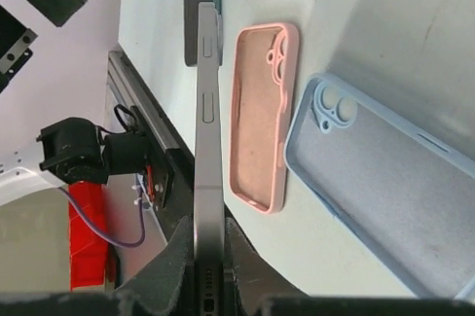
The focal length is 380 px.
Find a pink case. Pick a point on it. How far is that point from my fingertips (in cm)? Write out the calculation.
Where the fingertips would meet: at (210, 221), depth ≈ 14.9 cm
Pink case: at (266, 49), depth ≈ 30.7 cm
Forward = object depth - fingertip depth = 30.7 - 14.9 = 15.8 cm
Right of the fingertips ≈ 4.4 cm
Down from the fingertips ≈ -12.2 cm
Total distance = √(forward² + right² + down²) = √(15.8² + 4.4² + (-12.2)²) = 20.4 cm
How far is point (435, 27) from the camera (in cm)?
18.8
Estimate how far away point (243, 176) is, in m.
0.357
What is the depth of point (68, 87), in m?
0.808
